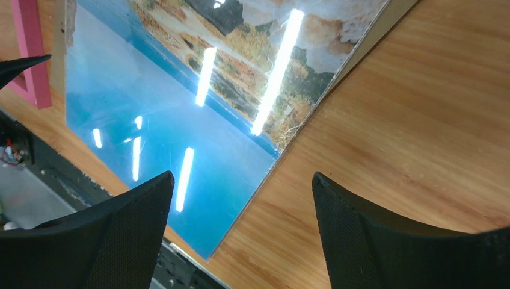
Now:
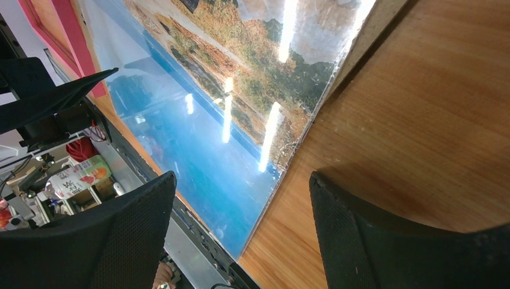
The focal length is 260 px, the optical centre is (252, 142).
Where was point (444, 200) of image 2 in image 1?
[388, 150]
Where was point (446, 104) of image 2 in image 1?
[390, 94]
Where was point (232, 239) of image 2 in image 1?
[205, 239]
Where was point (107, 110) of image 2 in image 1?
[43, 125]
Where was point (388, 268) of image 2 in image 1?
on the gripper
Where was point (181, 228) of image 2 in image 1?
hidden
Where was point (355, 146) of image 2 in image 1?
[339, 124]
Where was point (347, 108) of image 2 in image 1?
[336, 100]
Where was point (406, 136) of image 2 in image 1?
[370, 114]
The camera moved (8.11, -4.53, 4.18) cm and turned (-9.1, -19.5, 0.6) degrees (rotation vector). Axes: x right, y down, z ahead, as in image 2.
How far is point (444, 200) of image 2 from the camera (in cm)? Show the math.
Same point in image 1: (388, 150)
Lens distortion: small
Corrected for the turn = (388, 150) rotated by (9.1, 19.5, -0.6) degrees = (534, 102)
Parallax in y = 102 - 200 = -98 px
Pixels from centre = 102 - 142 = -40 px
Depth = (focal length · move down - pixels from centre · move ahead) / parallax = (260 · (-4.53) - (-40) · 4.18) / (-98) = (-1177.8 - (-167.2)) / (-98) = -1010.6 / (-98) = 10.3 cm
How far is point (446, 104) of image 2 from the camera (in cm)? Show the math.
Same point in image 1: (390, 94)
Lens distortion: small
Corrected for the turn = (390, 94) rotated by (9.1, 19.5, -0.6) degrees = (548, 24)
Parallax in x = 548 - 446 = 102 px
Pixels from centre = 548 - 252 = 296 px
Depth = (focal length · move right - pixels from centre · move ahead) / parallax = (260 · 8.11 - 296 · 4.18) / 102 = (2108.6 - 1237.28) / 102 = 871.32 / 102 = 8.5 cm
